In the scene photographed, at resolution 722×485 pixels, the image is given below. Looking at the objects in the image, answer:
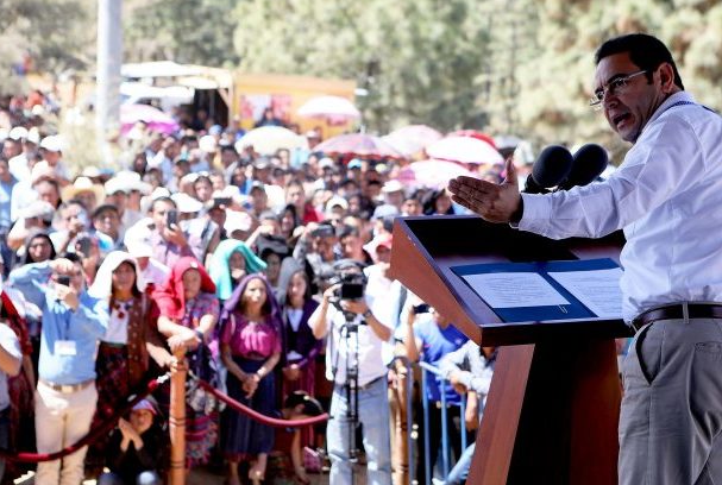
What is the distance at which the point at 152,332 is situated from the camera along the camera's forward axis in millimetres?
7082

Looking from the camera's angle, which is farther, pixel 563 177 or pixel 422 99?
pixel 422 99

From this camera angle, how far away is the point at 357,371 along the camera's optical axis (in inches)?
264

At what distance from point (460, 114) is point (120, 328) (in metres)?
30.8

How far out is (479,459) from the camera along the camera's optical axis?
342cm

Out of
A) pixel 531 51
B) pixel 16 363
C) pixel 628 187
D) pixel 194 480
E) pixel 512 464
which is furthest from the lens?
pixel 531 51

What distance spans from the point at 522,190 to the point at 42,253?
5.12 m

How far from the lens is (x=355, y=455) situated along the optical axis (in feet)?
22.3

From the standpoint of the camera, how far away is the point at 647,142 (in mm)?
2823

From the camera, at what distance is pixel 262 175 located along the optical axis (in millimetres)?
15136

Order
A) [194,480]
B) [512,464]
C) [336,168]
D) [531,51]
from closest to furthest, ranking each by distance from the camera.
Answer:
[512,464], [194,480], [336,168], [531,51]

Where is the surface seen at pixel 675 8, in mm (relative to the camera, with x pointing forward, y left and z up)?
(18791, -5385, 4008)

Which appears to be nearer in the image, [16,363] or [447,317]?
[447,317]

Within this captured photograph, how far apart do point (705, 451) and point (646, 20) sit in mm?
16859

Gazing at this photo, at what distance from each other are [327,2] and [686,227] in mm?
32681

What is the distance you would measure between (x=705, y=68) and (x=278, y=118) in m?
11.8

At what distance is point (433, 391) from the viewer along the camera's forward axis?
22.9ft

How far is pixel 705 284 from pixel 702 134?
0.39m

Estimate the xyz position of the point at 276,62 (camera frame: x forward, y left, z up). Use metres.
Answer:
(36.63, 2.83, 6.04)

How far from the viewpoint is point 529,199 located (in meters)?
2.69

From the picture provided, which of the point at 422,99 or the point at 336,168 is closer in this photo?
the point at 336,168

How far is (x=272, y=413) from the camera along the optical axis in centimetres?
752

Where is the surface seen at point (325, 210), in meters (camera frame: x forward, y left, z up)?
(12.63, 0.41, 0.36)
